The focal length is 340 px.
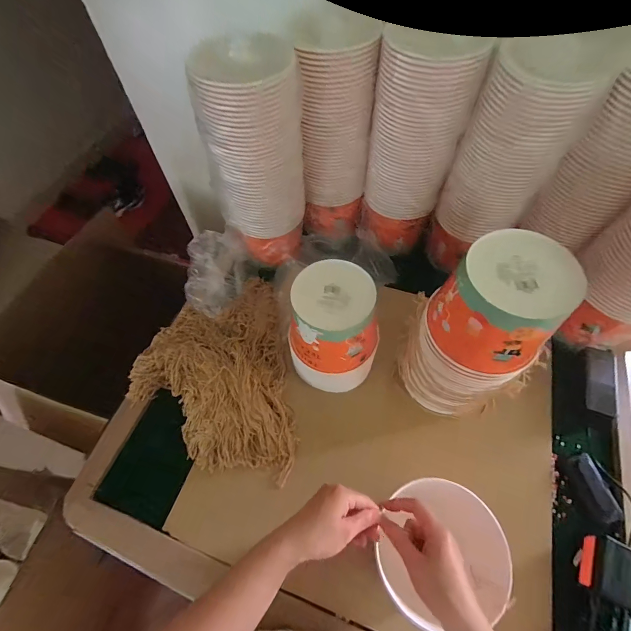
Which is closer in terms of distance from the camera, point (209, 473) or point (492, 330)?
point (492, 330)

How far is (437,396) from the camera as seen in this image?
0.570 metres

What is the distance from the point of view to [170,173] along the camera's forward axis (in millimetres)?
1233

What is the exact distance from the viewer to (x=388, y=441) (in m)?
0.636

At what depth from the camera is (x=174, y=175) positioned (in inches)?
49.12

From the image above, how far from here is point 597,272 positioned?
0.598m

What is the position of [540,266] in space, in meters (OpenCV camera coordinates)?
(0.270, -0.058, 0.404)

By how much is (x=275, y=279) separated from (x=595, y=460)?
0.685 metres

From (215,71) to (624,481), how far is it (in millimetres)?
917

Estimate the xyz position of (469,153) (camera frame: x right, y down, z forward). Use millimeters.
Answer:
(271, -285, 592)

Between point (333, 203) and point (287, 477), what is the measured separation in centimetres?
55.1

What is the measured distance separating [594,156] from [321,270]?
0.461 m

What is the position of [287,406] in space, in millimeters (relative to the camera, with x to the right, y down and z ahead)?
(-53, 173, 636)

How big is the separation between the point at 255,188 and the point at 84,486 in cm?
60.4

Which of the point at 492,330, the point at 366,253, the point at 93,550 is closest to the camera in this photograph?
the point at 492,330

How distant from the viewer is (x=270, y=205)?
0.656 m

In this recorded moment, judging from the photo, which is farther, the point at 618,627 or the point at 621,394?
the point at 621,394

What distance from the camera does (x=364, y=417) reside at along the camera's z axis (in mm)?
645

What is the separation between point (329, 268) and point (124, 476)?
52.0 cm

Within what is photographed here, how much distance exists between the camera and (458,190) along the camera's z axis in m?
0.652

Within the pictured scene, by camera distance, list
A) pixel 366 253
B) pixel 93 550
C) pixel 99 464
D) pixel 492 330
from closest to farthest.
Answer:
pixel 492 330, pixel 93 550, pixel 99 464, pixel 366 253

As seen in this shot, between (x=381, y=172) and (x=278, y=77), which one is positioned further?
(x=381, y=172)

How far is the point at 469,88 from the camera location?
0.518 m
